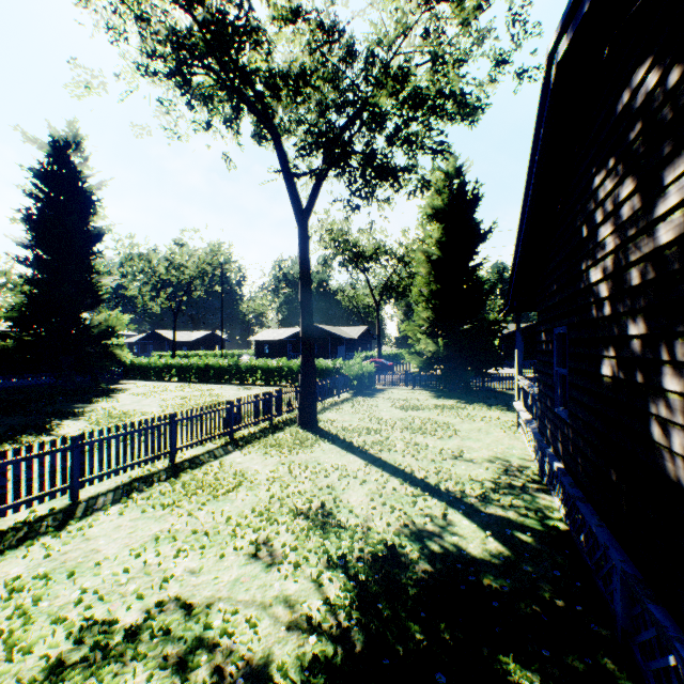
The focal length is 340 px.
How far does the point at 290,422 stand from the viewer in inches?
565

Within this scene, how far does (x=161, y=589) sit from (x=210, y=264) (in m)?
56.5

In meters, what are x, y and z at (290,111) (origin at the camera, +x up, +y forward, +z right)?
(11.66, 17.31, -2.62)

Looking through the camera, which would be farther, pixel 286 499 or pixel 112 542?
pixel 286 499

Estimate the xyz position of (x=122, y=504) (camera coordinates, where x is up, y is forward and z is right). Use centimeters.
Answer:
(-334, 701, -450)

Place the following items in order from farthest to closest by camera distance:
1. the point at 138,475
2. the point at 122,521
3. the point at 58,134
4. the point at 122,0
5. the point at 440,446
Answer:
the point at 58,134 → the point at 122,0 → the point at 440,446 → the point at 138,475 → the point at 122,521

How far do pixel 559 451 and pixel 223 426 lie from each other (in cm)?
963

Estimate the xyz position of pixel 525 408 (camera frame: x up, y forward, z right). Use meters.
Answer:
(-2.19, 11.20, 6.00)

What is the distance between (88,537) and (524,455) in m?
10.5

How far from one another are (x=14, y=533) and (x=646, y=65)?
10.5 meters

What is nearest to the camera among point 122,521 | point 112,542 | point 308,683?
point 308,683

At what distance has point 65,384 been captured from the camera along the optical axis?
87.5ft

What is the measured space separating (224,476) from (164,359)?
96.5 feet

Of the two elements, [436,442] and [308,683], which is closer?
[308,683]

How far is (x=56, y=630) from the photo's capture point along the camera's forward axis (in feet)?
12.7

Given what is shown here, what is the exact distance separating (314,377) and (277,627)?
9876 mm

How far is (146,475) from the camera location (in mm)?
8641

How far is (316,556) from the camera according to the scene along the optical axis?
5266mm

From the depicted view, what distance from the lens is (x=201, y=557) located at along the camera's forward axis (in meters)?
5.21

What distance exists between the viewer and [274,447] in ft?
35.0

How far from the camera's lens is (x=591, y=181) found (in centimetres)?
446

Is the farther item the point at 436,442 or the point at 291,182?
the point at 291,182

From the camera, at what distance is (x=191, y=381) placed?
32.2 m
